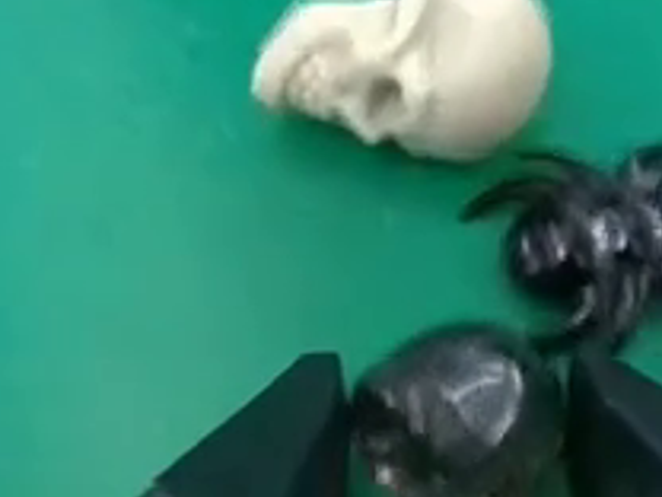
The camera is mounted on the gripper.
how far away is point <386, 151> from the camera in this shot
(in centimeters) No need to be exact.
Approx. 12 centimeters
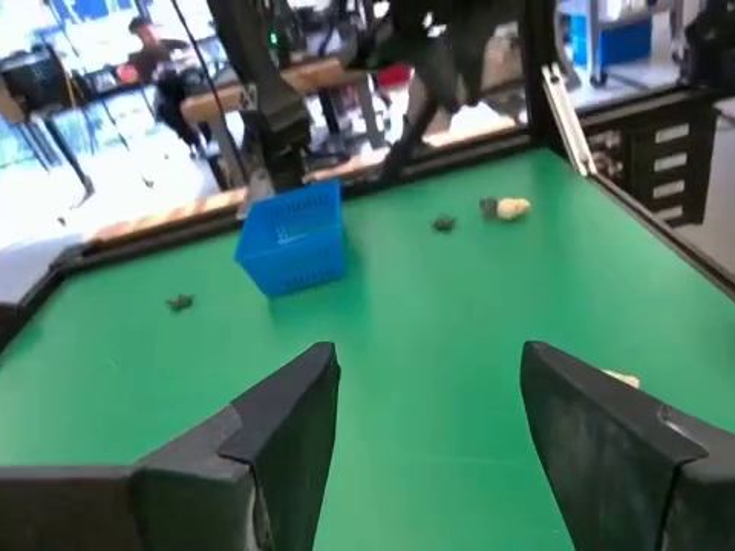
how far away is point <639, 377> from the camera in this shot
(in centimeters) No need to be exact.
Approx. 32 centimeters
